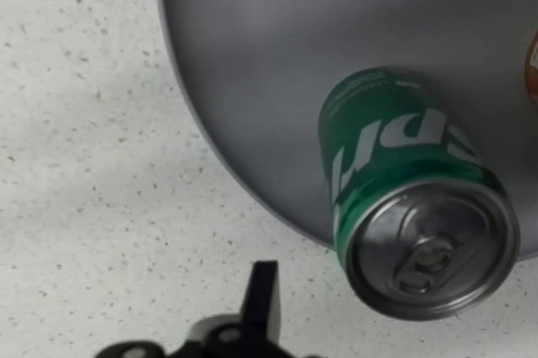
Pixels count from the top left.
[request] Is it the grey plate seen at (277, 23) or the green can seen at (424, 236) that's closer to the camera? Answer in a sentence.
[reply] In the comparison between the grey plate seen at (277, 23) and the green can seen at (424, 236), the closer to the camera is the green can.
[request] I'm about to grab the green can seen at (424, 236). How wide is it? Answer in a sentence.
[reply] The real-world width of the green can seen at (424, 236) is close to 4.8 centimeters.
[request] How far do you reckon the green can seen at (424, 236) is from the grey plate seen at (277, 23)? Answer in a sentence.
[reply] The green can seen at (424, 236) and the grey plate seen at (277, 23) are 12.1 centimeters apart.
